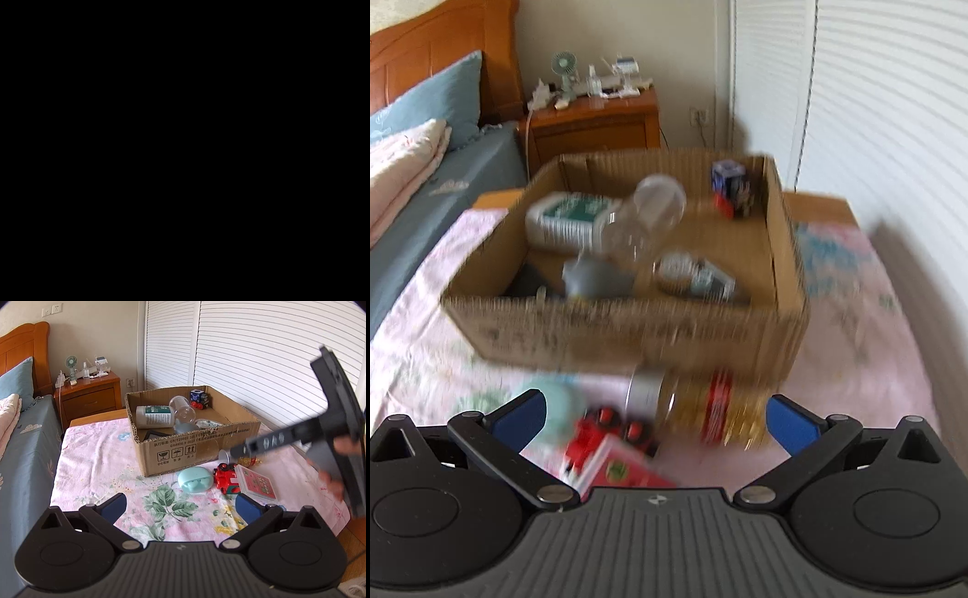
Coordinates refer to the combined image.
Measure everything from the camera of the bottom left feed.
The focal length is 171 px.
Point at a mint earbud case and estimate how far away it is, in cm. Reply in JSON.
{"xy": [195, 479], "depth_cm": 27.4}
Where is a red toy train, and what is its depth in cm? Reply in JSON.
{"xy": [225, 478], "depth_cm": 27.6}
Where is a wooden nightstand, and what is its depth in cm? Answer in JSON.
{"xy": [89, 394], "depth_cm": 97.9}
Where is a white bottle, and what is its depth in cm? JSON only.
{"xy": [155, 416], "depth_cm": 35.5}
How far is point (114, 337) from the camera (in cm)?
113.3
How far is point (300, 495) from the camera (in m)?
0.27
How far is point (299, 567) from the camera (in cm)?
3.9
